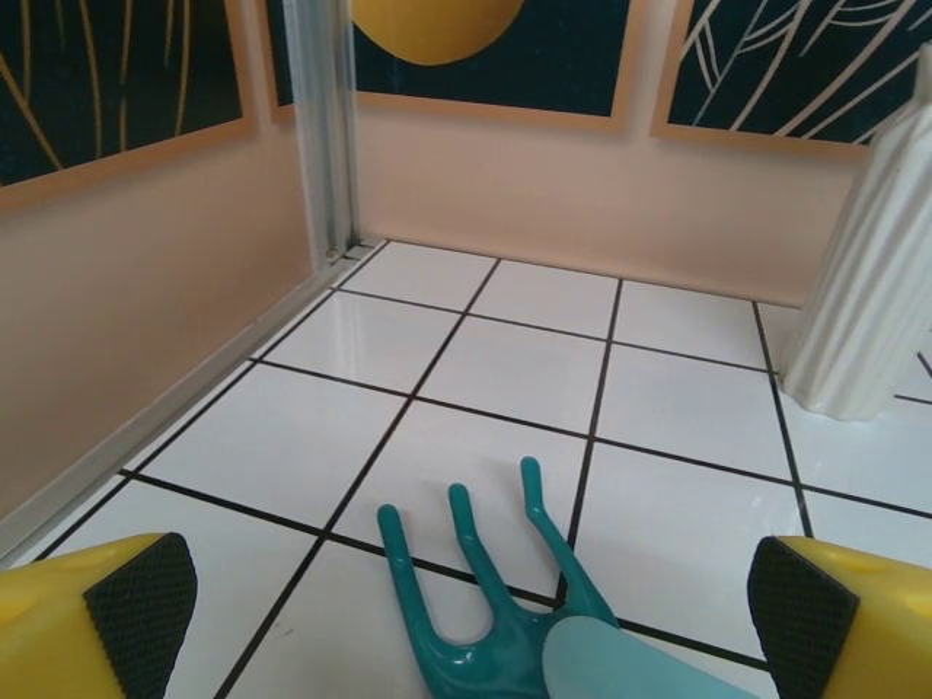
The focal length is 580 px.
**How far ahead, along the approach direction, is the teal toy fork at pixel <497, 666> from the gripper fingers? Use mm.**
Close to 55 mm.

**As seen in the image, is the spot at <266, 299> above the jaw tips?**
Yes.

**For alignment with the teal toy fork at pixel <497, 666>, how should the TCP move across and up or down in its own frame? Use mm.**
You'd move 10 mm right and 105 mm down.

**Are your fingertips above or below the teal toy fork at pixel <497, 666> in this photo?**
The fingertips appear above the teal toy fork at pixel <497, 666> in the photo.

